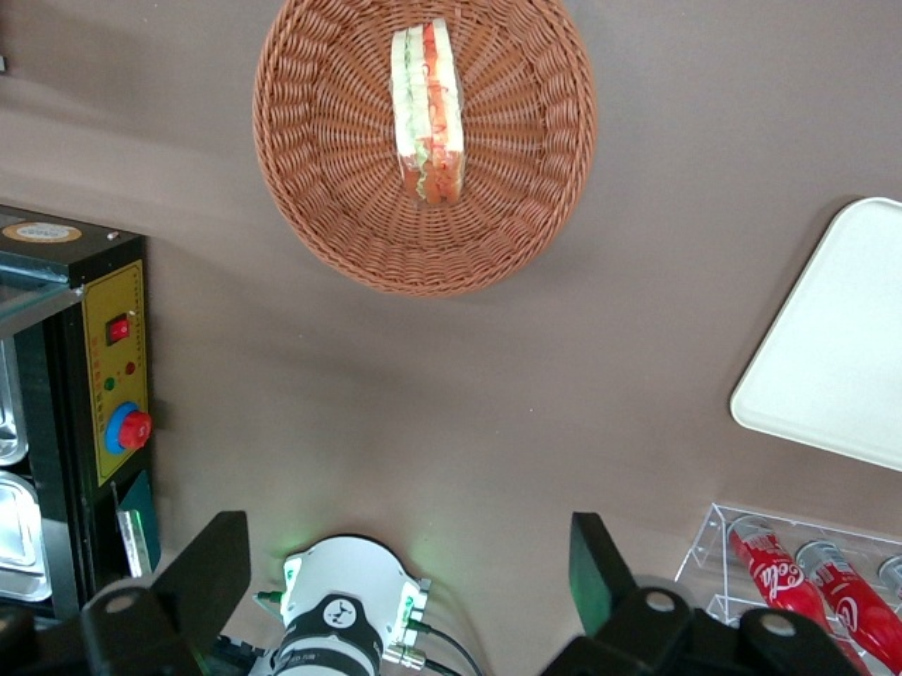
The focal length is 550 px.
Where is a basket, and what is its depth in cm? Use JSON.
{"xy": [353, 213], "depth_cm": 54.0}
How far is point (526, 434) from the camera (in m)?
0.645
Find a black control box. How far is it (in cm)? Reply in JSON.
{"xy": [104, 379], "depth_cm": 54.7}
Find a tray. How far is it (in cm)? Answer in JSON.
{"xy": [846, 352], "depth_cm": 57.7}
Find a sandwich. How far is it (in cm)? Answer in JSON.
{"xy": [430, 106], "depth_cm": 41.1}
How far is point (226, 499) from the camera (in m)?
0.715
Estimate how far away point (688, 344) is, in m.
0.587
